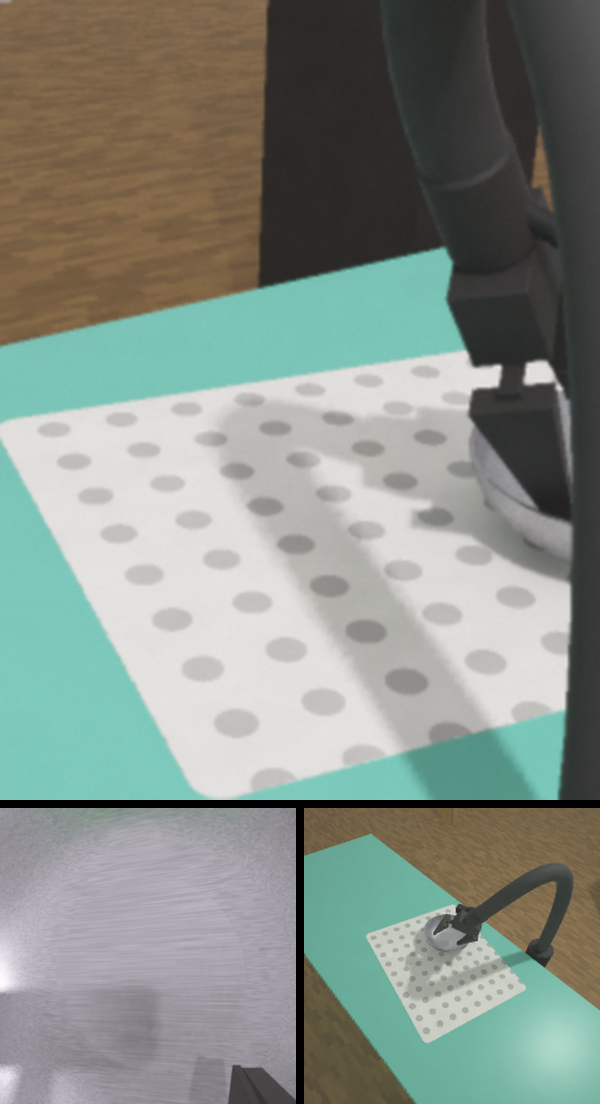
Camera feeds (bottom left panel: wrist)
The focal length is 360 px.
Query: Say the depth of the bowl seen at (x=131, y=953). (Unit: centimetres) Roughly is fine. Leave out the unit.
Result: 13
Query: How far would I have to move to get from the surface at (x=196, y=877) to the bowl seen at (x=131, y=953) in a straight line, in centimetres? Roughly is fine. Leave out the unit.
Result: 4
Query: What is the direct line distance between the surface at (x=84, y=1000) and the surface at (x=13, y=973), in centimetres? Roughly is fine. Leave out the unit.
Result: 3
